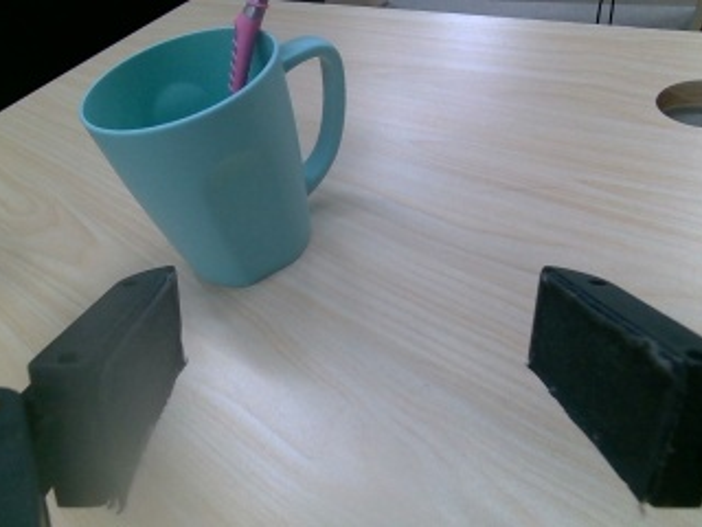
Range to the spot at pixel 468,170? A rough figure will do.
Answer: around 28 centimeters
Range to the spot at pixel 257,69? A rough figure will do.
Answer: around 22 centimeters
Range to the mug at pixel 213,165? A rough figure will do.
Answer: around 18 centimeters
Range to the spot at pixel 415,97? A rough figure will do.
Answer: around 34 centimeters
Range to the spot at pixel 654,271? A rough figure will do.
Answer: around 22 centimeters
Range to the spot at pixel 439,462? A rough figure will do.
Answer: around 18 centimeters
